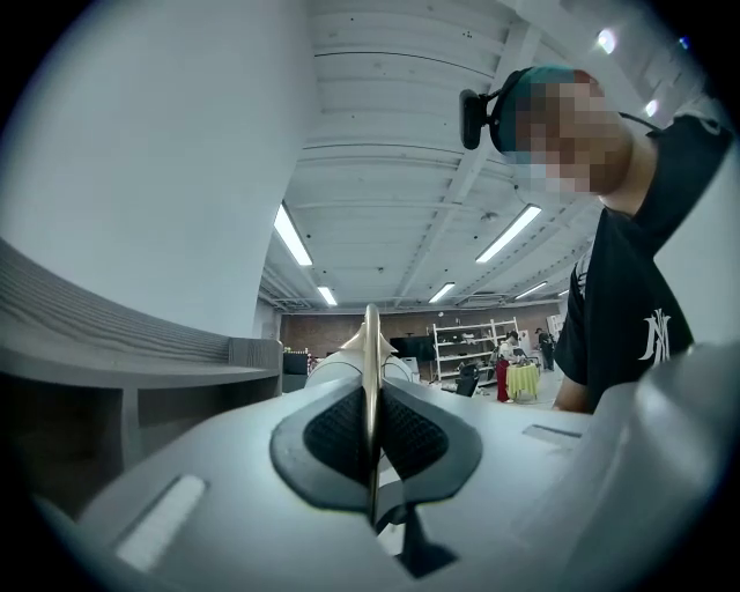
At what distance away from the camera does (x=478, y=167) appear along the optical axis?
3.906 ft

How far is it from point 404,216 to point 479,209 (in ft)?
3.245

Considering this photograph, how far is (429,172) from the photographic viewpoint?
1.490 meters

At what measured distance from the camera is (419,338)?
15.686ft

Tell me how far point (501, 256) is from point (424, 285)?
1.874 meters

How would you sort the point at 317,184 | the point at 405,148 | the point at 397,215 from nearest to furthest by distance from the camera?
the point at 405,148, the point at 317,184, the point at 397,215

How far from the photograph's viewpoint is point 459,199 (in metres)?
1.563

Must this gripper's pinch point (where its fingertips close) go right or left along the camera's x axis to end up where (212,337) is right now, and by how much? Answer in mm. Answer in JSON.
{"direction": "left", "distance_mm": 302}

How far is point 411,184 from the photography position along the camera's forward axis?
163.7 centimetres

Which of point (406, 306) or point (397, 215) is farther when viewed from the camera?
point (406, 306)

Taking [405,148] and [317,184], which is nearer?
[405,148]

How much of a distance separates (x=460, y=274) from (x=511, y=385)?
8.743 feet

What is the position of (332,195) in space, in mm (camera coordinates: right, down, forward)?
(-408, -1071, 1762)

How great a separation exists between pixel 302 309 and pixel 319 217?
3574 millimetres

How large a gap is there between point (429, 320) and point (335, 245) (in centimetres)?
358.0

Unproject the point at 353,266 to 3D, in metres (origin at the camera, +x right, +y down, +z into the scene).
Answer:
(-0.312, -0.508, 3.325)

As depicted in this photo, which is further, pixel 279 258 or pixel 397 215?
pixel 279 258

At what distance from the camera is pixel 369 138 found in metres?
1.171

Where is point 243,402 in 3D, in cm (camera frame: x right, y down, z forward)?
(-24.3, 21.3, 26.0)

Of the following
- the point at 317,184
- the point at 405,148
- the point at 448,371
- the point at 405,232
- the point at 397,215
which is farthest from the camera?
the point at 448,371

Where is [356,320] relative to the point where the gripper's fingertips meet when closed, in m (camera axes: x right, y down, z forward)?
(-0.377, 0.764, 4.897)

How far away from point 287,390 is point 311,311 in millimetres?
3160

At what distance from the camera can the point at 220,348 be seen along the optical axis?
270 millimetres

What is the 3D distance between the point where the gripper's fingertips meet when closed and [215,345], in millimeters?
338

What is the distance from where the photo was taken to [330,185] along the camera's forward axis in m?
1.625

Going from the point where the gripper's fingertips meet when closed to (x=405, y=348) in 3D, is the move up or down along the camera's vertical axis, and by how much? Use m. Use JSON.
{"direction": "down", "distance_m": 1.526}

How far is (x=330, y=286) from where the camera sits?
13.660 feet
